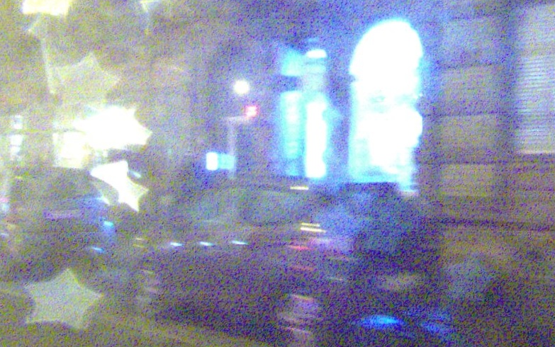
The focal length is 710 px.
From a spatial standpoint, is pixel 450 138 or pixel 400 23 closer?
pixel 450 138

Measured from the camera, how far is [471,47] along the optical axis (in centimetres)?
986

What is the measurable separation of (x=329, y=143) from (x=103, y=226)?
3750 millimetres

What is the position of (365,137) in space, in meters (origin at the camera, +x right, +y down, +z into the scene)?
(1.53, -0.61, 12.12)

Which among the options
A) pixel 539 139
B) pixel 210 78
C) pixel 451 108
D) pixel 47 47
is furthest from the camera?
pixel 47 47

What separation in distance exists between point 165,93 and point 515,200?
8.75m

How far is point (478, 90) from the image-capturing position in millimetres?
9756

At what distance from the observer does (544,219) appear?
29.1 ft

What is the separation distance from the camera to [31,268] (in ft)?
34.6

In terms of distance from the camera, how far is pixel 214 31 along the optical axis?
14259mm

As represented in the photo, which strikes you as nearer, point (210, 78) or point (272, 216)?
point (272, 216)

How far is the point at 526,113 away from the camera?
9.48 m

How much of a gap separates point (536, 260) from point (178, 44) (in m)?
9.27

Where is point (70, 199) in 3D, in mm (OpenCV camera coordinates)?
(-2925, 350, 10707)

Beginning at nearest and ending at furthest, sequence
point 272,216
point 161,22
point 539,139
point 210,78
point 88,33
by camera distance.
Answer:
point 272,216 < point 539,139 < point 210,78 < point 161,22 < point 88,33

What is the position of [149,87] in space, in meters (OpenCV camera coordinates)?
(-2.81, -1.88, 16.30)

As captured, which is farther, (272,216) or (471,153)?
(471,153)

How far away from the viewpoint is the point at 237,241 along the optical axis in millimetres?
6292

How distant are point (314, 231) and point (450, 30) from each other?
218 inches

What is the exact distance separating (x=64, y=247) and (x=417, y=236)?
6021mm

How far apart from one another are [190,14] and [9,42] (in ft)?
28.9

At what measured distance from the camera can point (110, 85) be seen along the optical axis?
1756cm

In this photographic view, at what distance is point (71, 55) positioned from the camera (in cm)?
1900
